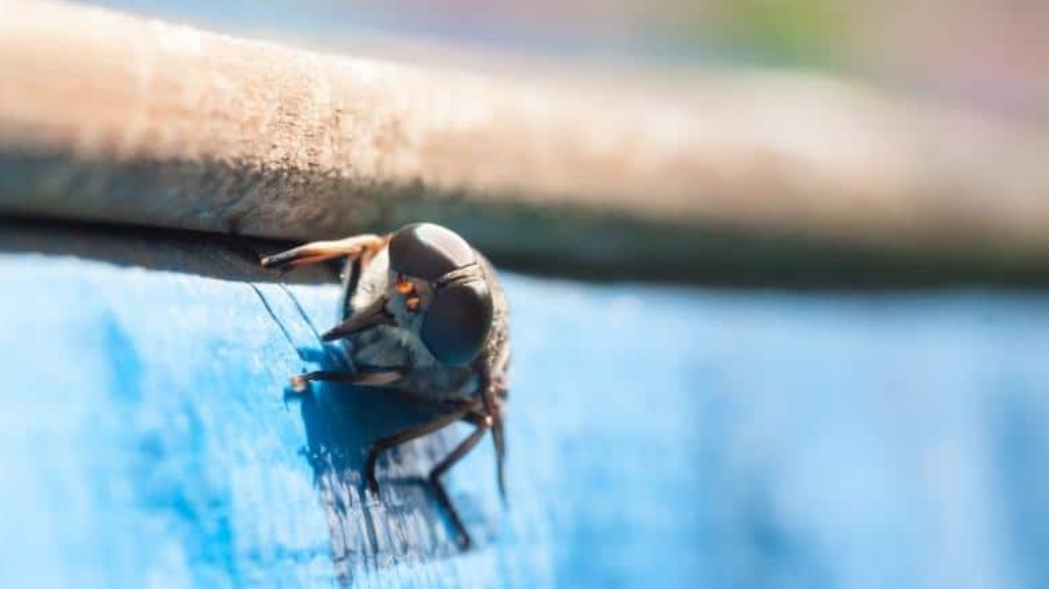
Range to the fly (inches)? Tell me briefly.
Roughly 3.5in from the viewpoint.
